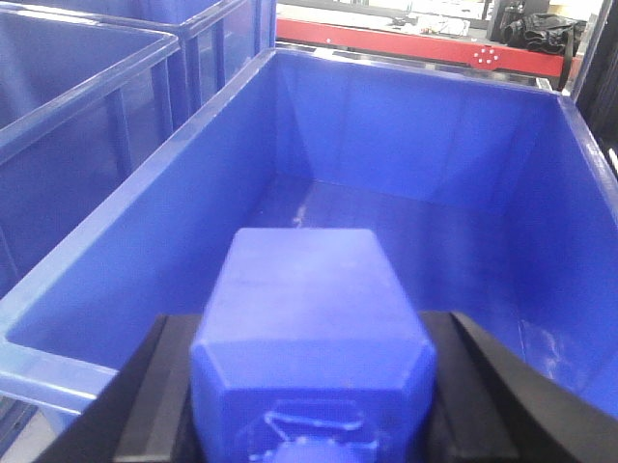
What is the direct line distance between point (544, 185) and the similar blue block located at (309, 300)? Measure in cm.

About 46.8 cm.

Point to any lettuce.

I can't see the lettuce here.

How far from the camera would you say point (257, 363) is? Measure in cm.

About 7.0 cm.

